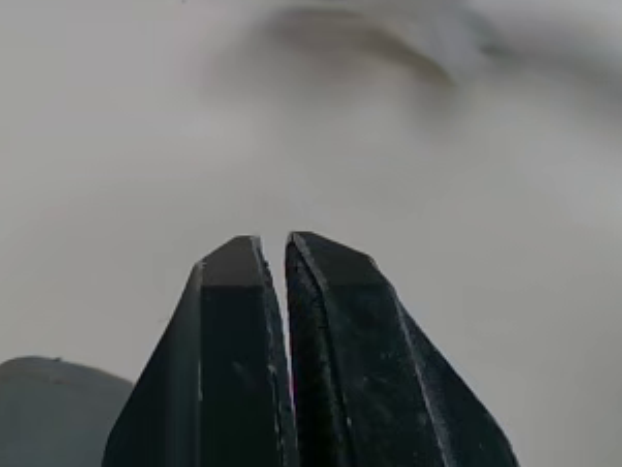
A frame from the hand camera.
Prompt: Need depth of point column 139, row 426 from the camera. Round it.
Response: 3 inches or so.

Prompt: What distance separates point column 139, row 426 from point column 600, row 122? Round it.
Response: Straight line: 12 inches.

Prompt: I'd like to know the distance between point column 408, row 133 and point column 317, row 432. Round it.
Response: Close to 9 inches.

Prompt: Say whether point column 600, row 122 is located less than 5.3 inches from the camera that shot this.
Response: nope

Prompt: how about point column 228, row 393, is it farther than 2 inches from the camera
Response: yep

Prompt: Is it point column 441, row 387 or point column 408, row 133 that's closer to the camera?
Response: Should be point column 441, row 387.

